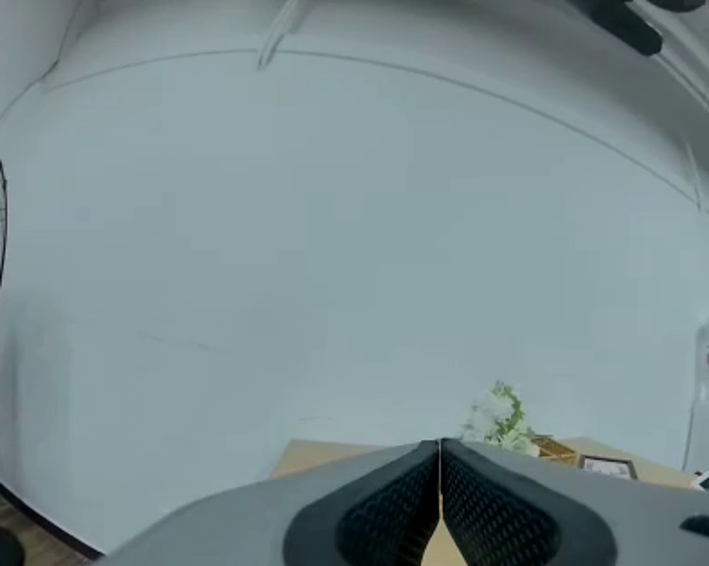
Q: Find the depth of pixel [438, 110]. [inches]
A: 35.9
Q: Find the distance between pixel [504, 362] and the camera. [inches]
A: 28.5
Q: Estimate how far pixel [438, 96] lies from pixel [542, 146] in the physical scene. [inches]
A: 18.7
Q: Give me the depth of pixel [479, 196]. [inches]
A: 33.0
